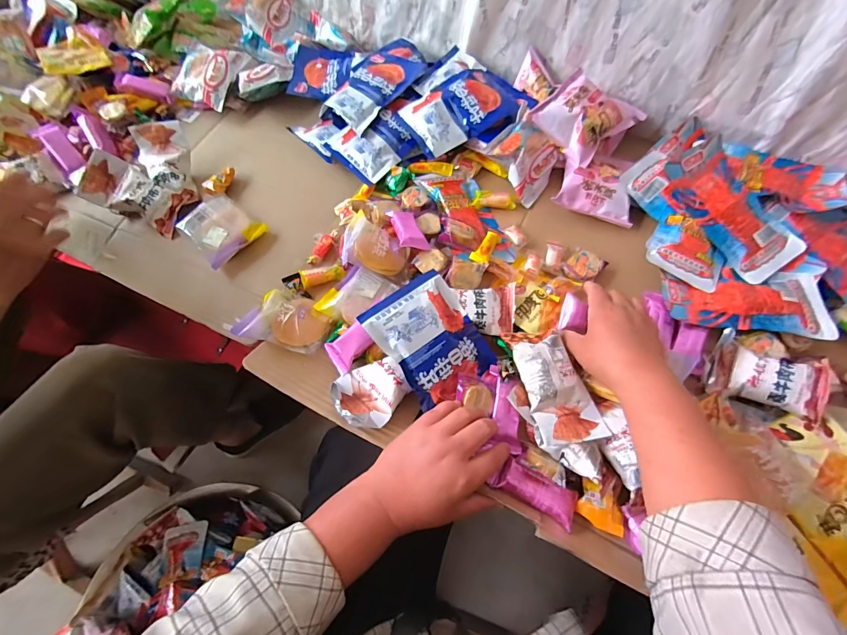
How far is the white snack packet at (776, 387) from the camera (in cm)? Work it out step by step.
Edge pixels: (718, 358), (830, 392)
Real size ≈ 13.3 cm
Size in the image = sqrt((830 - 718)^2 + (392 - 358)^2) = 117 px
Focal length ≈ 370 px
Distance = focal length * real size / size in the image = 370 * 13.3 / 117 = 42.1 cm
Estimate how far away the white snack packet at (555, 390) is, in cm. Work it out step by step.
Edge pixels: (530, 342), (577, 442)
Real size ≈ 12.6 cm
Size in the image = sqrt((577 - 530)^2 + (442 - 342)^2) = 110 px
Distance = focal length * real size / size in the image = 370 * 12.6 / 110 = 42.4 cm
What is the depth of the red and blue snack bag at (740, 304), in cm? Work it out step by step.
Edge pixels: (661, 290), (826, 308)
Real size ≈ 21.4 cm
Size in the image = sqrt((826 - 661)^2 + (308 - 290)^2) = 166 px
Distance = focal length * real size / size in the image = 370 * 21.4 / 166 = 47.7 cm
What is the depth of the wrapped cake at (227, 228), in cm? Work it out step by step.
Edge pixels: (212, 268), (263, 223)
Real size ≈ 10.5 cm
Size in the image = sqrt((263 - 212)^2 + (268 - 223)^2) = 68 px
Distance = focal length * real size / size in the image = 370 * 10.5 / 68 = 57.1 cm
